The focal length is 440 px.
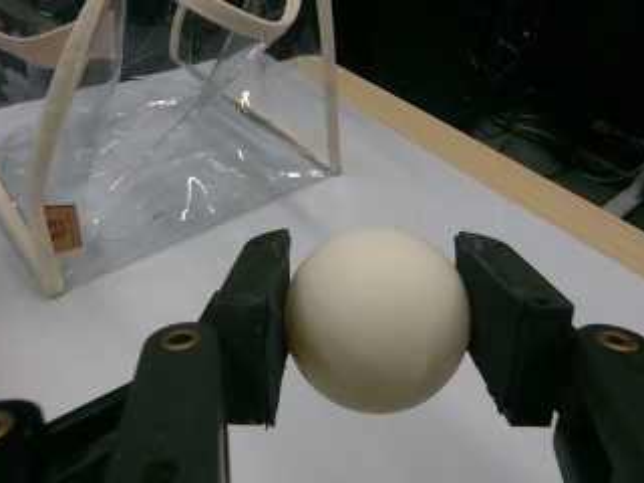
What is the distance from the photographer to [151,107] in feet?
1.555

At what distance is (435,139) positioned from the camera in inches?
19.59

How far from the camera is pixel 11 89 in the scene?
433mm

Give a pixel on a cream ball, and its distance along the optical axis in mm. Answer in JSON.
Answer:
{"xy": [375, 318], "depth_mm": 81}

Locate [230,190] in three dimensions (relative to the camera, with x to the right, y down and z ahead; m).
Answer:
(-0.078, -0.044, 0.379)

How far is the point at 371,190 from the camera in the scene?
39.0cm

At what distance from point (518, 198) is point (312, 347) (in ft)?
1.304

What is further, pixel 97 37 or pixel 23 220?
pixel 23 220

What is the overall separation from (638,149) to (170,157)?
1.802m

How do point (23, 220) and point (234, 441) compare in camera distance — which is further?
point (23, 220)

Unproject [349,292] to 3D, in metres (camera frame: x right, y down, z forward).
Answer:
(0.005, 0.010, 0.083)

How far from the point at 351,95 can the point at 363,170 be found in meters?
0.195

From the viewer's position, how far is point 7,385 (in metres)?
0.245

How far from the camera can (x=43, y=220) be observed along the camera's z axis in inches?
10.79

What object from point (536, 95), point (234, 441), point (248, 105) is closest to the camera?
point (234, 441)

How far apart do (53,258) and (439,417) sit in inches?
10.07

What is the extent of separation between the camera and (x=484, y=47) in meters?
1.622

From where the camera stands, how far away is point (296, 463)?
0.727ft
